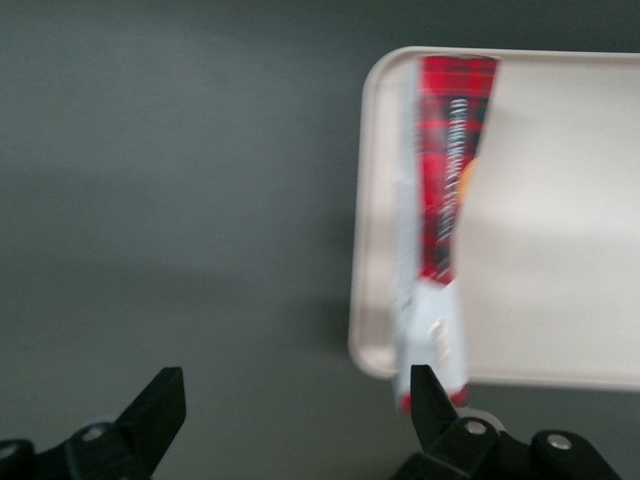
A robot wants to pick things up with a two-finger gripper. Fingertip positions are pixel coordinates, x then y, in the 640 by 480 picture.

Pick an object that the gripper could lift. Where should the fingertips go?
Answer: [[384, 239], [459, 241]]

